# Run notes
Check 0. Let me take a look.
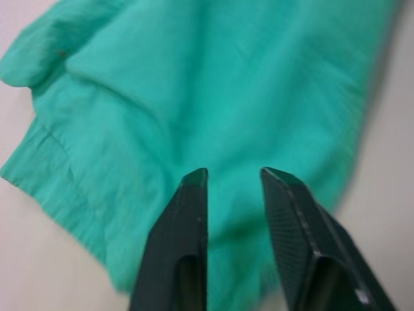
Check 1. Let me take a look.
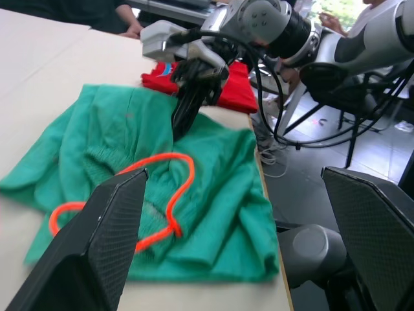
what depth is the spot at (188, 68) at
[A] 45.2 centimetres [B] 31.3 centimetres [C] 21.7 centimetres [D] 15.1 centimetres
B
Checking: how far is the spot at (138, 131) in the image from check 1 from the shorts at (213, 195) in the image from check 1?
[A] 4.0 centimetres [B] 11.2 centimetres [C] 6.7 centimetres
B
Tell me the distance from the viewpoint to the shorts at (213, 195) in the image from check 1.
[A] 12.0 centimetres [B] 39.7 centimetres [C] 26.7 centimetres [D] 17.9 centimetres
C
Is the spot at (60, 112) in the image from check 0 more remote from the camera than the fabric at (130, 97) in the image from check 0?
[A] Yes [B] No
A
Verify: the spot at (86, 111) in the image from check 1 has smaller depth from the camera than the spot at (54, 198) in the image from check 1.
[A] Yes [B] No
B
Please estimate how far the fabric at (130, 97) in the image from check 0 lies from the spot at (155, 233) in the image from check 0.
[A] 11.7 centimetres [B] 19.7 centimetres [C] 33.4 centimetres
A
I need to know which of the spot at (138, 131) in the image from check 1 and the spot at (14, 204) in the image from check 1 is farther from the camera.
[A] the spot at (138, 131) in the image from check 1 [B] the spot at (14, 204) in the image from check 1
A
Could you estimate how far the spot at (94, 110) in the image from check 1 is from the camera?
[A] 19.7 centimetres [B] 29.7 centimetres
B
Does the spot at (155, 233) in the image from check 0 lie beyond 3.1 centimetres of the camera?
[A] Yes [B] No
A
